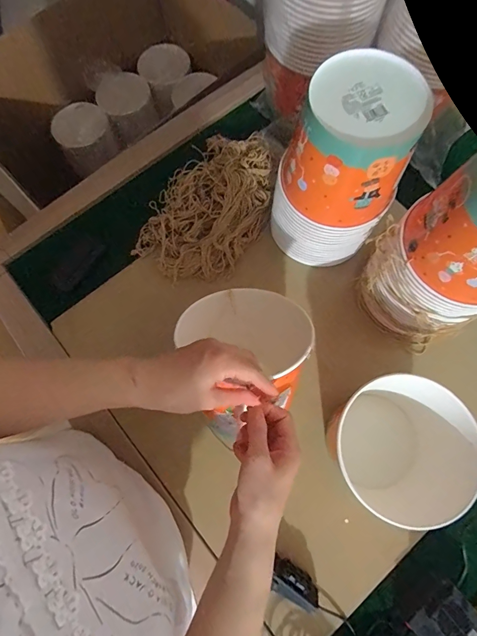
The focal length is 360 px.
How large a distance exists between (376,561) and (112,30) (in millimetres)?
1399

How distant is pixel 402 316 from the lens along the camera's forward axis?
51.8cm

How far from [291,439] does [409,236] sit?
0.923 ft

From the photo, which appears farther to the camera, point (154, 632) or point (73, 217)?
point (73, 217)

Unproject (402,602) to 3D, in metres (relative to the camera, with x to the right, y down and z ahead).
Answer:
(0.214, 0.371, 0.471)

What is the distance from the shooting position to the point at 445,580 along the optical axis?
0.458 m

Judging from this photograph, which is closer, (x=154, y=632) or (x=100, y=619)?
(x=100, y=619)

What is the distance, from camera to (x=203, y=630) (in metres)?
0.300

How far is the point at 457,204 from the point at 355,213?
12.6 cm

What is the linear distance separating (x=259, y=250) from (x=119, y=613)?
49.6 centimetres

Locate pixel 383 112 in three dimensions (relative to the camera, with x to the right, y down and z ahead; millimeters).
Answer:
(155, -220, 389)

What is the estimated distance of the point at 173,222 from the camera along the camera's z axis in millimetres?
594

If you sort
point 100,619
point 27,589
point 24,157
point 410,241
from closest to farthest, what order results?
point 27,589 → point 100,619 → point 410,241 → point 24,157

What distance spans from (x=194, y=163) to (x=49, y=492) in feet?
1.771

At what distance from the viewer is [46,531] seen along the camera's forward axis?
0.236m

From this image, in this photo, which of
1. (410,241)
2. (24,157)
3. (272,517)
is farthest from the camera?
(24,157)

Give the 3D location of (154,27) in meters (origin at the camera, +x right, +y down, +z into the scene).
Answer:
(-0.250, -0.861, 1.073)

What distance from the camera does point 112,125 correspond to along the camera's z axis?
3.547 feet

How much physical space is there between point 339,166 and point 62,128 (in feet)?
3.298

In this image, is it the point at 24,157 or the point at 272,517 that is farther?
the point at 24,157

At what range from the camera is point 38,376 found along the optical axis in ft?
1.040

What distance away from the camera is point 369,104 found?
389mm

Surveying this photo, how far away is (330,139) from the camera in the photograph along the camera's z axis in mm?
379
